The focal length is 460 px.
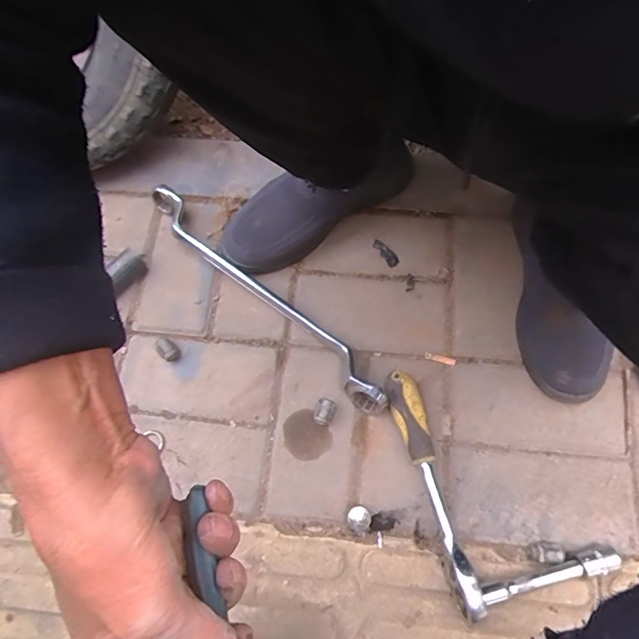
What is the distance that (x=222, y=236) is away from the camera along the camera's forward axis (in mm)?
615

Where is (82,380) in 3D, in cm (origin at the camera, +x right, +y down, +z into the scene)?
(-10.5, 2.7, 20.6)

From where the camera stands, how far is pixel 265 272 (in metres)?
0.596

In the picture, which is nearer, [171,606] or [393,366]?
[171,606]

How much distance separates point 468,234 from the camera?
0.609 meters

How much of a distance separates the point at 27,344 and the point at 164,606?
11.7 cm

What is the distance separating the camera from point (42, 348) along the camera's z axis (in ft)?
0.626

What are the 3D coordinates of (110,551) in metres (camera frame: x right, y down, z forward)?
(-0.079, 0.088, 0.176)

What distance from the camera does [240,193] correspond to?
64.1cm

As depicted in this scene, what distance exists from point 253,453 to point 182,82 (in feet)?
1.242

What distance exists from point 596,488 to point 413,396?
21.7 centimetres

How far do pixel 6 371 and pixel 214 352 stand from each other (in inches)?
15.19

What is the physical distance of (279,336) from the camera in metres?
0.576

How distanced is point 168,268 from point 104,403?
0.434 metres

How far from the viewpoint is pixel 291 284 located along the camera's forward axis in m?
0.597

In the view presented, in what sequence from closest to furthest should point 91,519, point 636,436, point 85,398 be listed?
point 91,519
point 85,398
point 636,436

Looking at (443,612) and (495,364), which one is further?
(495,364)

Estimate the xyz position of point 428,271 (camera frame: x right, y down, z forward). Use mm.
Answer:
(140, -62, 597)

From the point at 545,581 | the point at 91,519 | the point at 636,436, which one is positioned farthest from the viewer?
the point at 636,436

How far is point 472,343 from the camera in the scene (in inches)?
22.13

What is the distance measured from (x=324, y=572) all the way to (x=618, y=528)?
0.312 meters

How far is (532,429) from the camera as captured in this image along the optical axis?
0.526m

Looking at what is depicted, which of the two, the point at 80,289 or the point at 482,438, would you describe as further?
the point at 482,438
